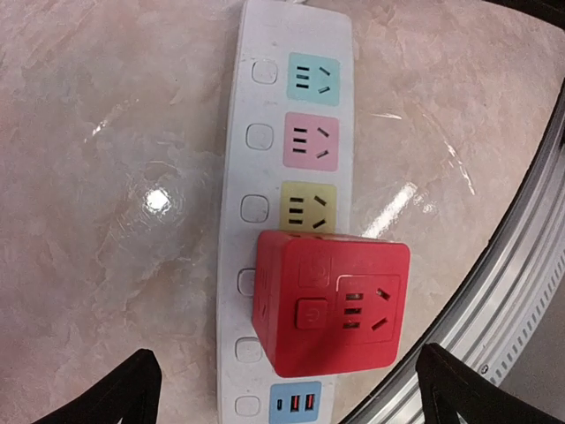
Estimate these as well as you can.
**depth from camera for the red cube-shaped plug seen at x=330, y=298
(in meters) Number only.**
0.121

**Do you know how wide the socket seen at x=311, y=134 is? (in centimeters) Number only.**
3.3

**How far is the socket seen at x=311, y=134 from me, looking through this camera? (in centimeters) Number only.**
18.2

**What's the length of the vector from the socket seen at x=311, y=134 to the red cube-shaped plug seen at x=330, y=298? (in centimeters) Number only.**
10.1

